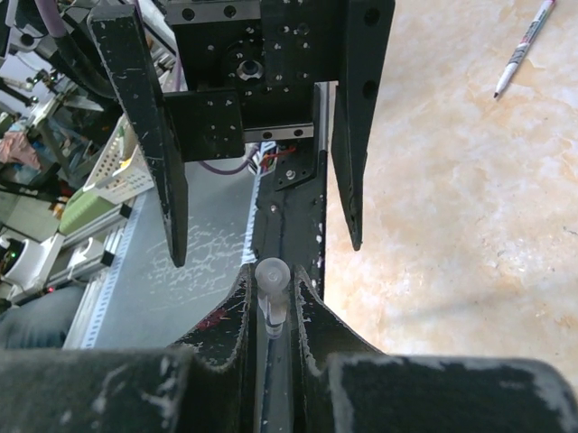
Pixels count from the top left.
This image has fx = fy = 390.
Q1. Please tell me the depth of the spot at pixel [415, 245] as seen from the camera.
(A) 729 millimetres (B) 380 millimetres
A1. B

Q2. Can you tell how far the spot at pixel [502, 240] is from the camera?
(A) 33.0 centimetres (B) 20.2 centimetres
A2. A

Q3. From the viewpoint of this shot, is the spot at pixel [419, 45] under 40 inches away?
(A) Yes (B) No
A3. A

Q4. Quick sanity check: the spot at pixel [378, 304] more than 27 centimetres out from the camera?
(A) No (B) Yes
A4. B

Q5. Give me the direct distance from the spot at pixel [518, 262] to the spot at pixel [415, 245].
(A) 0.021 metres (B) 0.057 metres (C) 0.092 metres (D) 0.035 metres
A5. C

